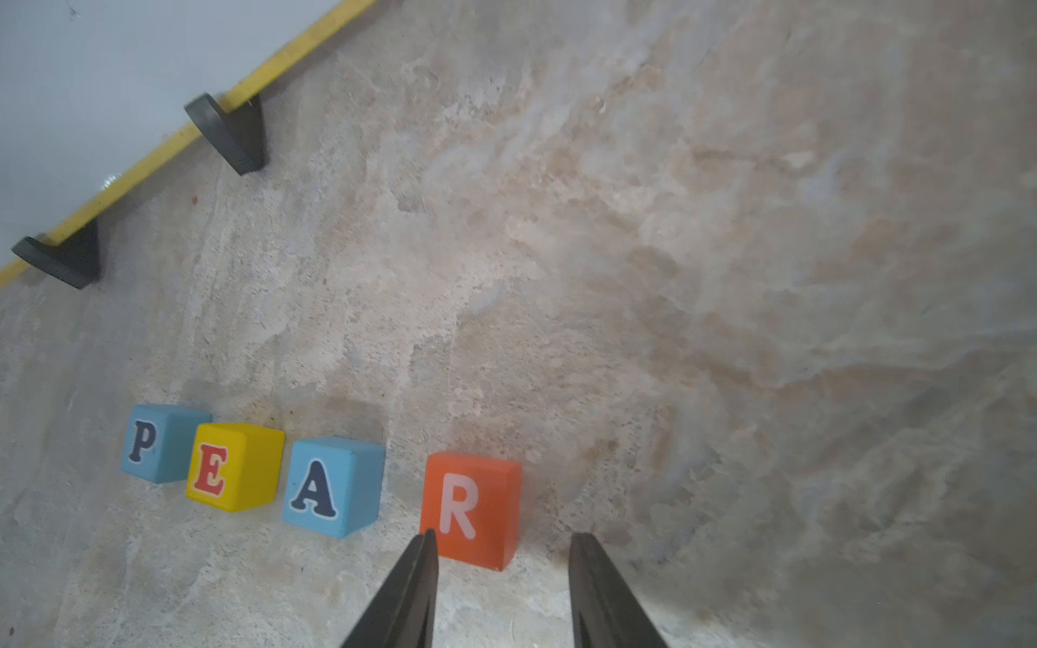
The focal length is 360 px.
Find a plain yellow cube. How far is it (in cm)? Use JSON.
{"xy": [235, 457], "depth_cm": 15.1}
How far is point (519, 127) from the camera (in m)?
0.147
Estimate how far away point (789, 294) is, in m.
0.110
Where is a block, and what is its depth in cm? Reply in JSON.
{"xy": [332, 495], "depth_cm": 13.3}
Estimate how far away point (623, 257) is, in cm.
12.8
